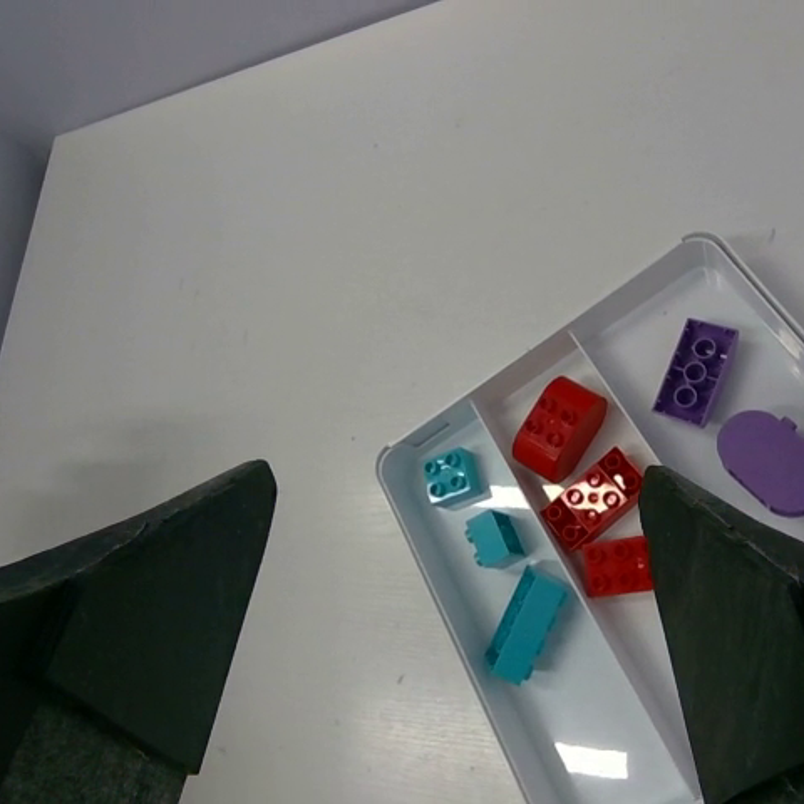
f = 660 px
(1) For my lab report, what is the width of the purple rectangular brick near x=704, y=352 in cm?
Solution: around 3.2 centimeters
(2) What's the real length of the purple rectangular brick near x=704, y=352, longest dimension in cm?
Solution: around 6.0 centimeters
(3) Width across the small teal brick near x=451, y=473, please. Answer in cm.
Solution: around 3.6 centimeters
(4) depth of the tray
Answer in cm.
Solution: around 38.2 centimeters
